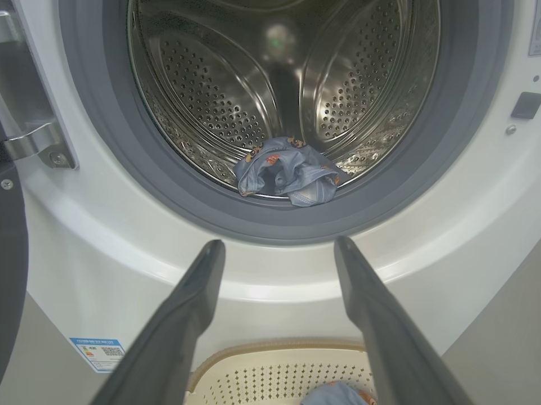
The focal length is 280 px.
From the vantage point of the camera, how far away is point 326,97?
0.499m

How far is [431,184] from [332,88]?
0.998 ft

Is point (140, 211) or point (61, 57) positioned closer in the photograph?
point (61, 57)

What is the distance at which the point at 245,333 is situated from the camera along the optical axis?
0.372 meters

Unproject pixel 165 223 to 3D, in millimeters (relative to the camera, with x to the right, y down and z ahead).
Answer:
(-101, 20, 275)

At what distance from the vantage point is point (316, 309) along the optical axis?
34.5 centimetres

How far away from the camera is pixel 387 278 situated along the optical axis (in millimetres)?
314

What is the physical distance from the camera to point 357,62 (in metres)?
0.462

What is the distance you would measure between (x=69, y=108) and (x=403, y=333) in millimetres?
245

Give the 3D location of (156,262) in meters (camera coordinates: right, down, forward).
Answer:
(-0.120, 0.063, 0.300)

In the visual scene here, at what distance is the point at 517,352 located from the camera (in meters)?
0.480

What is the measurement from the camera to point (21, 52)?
0.173 m

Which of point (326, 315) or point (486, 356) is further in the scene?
point (486, 356)

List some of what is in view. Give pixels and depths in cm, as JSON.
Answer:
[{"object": "drum", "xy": [287, 67], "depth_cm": 47.0}]

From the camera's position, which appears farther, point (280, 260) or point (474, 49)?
point (280, 260)

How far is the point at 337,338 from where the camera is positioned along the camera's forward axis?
387mm

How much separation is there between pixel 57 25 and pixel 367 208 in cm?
27.6

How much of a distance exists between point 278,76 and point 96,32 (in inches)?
13.64
